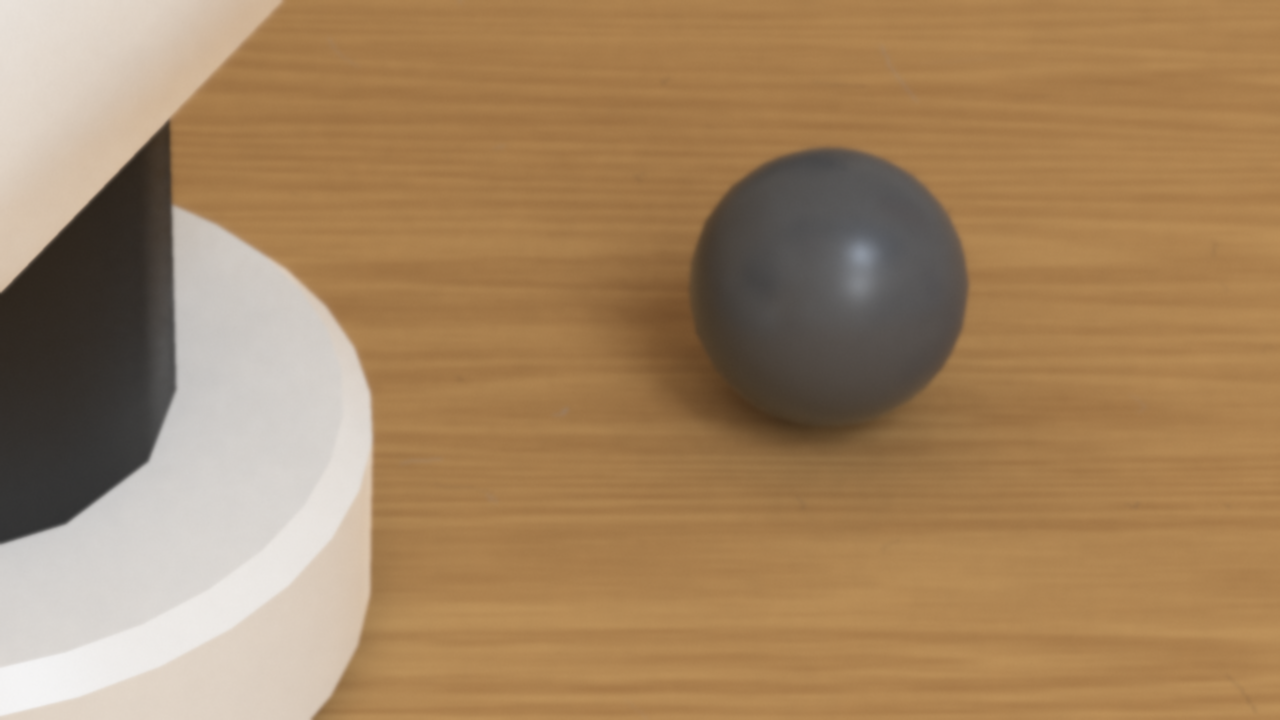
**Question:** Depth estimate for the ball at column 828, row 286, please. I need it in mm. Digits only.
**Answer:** 510

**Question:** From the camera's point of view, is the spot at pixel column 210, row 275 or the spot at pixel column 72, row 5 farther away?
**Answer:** spot at pixel column 210, row 275

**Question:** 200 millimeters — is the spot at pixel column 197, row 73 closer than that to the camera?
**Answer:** no

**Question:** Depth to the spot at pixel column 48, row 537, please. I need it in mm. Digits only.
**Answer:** 448

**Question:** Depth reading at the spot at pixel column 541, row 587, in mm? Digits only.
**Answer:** 501

